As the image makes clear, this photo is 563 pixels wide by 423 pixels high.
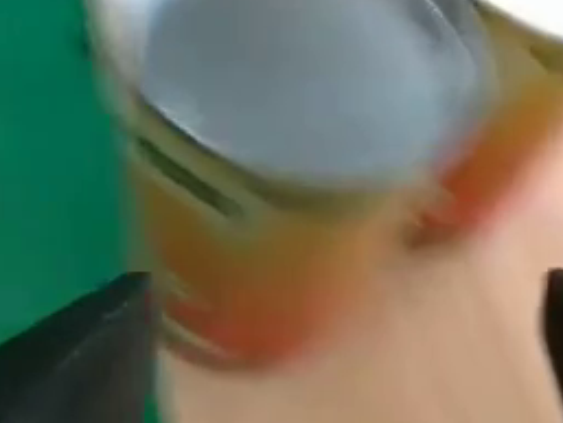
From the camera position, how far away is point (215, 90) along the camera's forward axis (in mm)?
125

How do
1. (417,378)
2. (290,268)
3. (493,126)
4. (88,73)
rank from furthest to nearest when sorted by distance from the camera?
(88,73), (417,378), (493,126), (290,268)

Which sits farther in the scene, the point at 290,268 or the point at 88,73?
the point at 88,73

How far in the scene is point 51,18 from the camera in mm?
439

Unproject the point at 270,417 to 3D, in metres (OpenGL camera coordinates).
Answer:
(-0.003, -0.055, -0.192)

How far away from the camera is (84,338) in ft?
0.266

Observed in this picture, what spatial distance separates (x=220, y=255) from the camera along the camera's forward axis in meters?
0.143

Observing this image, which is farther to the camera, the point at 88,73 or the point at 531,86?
the point at 88,73

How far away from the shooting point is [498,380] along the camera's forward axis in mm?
207

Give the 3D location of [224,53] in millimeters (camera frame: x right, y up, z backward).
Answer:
(-10, 29, -130)

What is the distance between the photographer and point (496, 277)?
225 millimetres

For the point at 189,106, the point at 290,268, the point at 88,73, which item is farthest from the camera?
the point at 88,73

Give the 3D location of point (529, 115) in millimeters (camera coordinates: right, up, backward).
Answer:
(57, 22, -161)

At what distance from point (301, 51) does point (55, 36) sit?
0.339 metres

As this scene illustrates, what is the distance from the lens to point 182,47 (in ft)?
0.425

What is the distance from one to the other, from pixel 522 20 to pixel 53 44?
346 millimetres

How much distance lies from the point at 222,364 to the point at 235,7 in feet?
0.320

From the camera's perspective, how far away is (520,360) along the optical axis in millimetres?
211

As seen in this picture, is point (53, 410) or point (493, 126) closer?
point (53, 410)

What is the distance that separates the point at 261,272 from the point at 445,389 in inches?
3.40

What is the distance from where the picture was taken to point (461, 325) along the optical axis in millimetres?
214

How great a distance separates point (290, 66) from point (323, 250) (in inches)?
1.40
